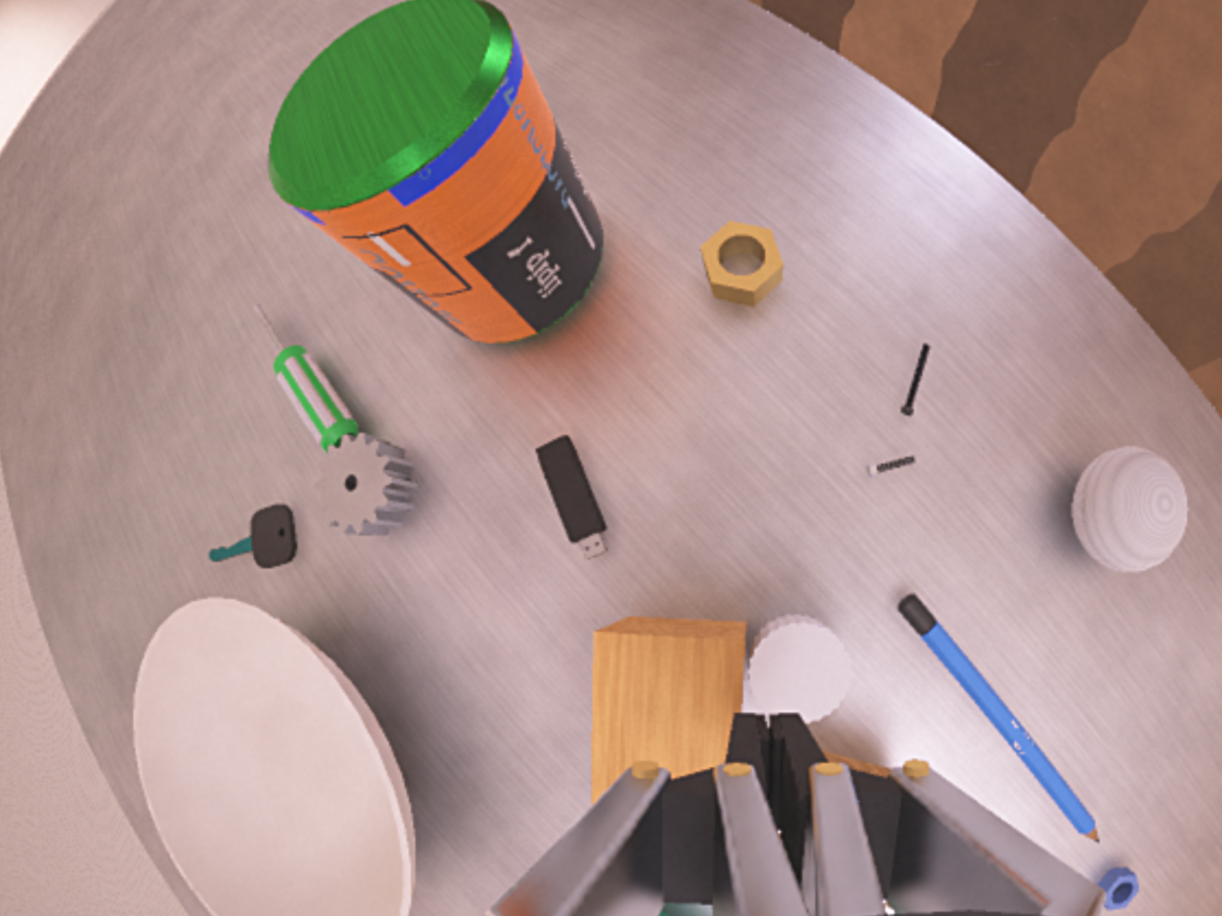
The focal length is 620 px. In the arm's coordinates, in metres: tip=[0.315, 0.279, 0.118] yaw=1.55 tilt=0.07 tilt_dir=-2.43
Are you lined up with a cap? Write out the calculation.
Cap: at (799, 667)
Where the gripper would land: (762, 697)
Error right in the picture ≈ 0.010 m
Error up in the picture ≈ 0.015 m
Picture right, in the arm's axes = (cos(yaw), sin(yaw)) = (cos(1.55), sin(1.55)) = (0.021, 1.000)
Picture up, in the arm's axes = (-sin(yaw), cos(yaw)) = (-1.000, 0.021)
Move = error right * picture right + error up * picture up = 0.010 * (0.021, 1.000) + 0.015 * (-1.000, 0.021) = (-0.015, 0.010) m
New position = tip + move = (0.315, 0.279) + (-0.015, 0.010) = (0.300, 0.289) m
Distance to move = sqrt((-0.015)^2 + 0.010^2) = 0.018 m
Lined up (within 0.02 m)? 0.018 < 0.02, so yes
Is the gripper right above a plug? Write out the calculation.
Plug: at (573, 495)
Where the gripper would land: (762, 697)
Error right in the picture ≈ -0.064 m
Error up in the picture ≈ 0.067 m
Picture right, in the arm's axes = (cos(yaw), sin(yaw)) = (cos(1.55), sin(1.55)) = (0.021, 1.000)
Picture up, in the arm's axes = (-sin(yaw), cos(yaw)) = (-1.000, 0.021)
Move = error right * picture right + error up * picture up = -0.064 * (0.021, 1.000) + 0.067 * (-1.000, 0.021) = (-0.068, -0.063) m
New position = tip + move = (0.315, 0.279) + (-0.068, -0.063) = (0.247, 0.216) m
Distance to move = sqrt((-0.068)^2 + (-0.063)^2) = 0.093 m
Lined up (within 0.02 m)? 0.093 >= 0.02, so no
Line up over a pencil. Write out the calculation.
Pencil: at (997, 713)
Where the gripper would land: (762, 697)
Error right in the picture ≈ 0.081 m
Error up in the picture ≈ -0.005 m
Picture right, in the arm's axes = (cos(yaw), sin(yaw)) = (cos(1.55), sin(1.55)) = (0.021, 1.000)
Picture up, in the arm's axes = (-sin(yaw), cos(yaw)) = (-1.000, 0.021)
Move = error right * picture right + error up * picture up = 0.081 * (0.021, 1.000) + (-0.005) * (-1.000, 0.021) = (0.007, 0.081) m
New position = tip + move = (0.315, 0.279) + (0.007, 0.081) = (0.322, 0.360) m
Distance to move = sqrt(0.007^2 + 0.081^2) = 0.081 m
Lined up to begin with (within 0.02 m)? 0.081 >= 0.02, so no
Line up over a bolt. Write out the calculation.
Bolt: at (888, 466)
Where the gripper would land: (762, 697)
Error right in the picture ≈ 0.041 m
Error up in the picture ≈ 0.078 m
Picture right, in the arm's axes = (cos(yaw), sin(yaw)) = (cos(1.55), sin(1.55)) = (0.021, 1.000)
Picture up, in the arm's axes = (-sin(yaw), cos(yaw)) = (-1.000, 0.021)
Move = error right * picture right + error up * picture up = 0.041 * (0.021, 1.000) + 0.078 * (-1.000, 0.021) = (-0.077, 0.043) m
New position = tip + move = (0.315, 0.279) + (-0.077, 0.043) = (0.238, 0.322) m
Distance to move = sqrt((-0.077)^2 + 0.043^2) = 0.088 m
Lined up to begin with (within 0.02 m)? 0.088 >= 0.02, so no
